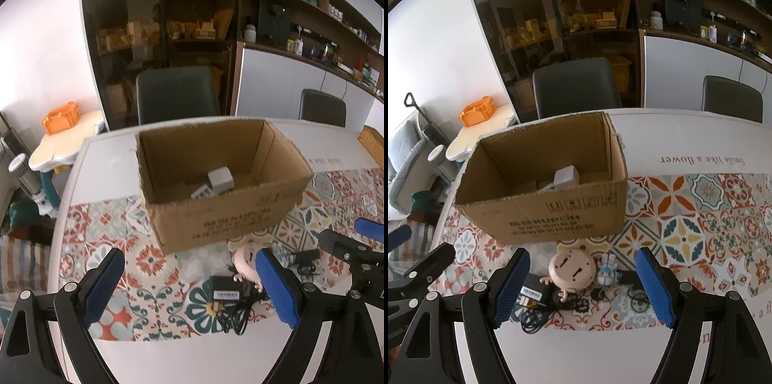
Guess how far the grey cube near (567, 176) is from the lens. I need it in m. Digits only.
0.345

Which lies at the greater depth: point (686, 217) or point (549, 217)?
point (686, 217)

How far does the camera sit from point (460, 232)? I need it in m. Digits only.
0.368

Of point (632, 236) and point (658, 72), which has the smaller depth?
point (632, 236)

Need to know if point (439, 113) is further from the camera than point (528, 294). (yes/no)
yes

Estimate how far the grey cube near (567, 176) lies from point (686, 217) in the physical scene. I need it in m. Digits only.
0.242

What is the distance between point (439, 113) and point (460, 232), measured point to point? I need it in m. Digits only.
1.785

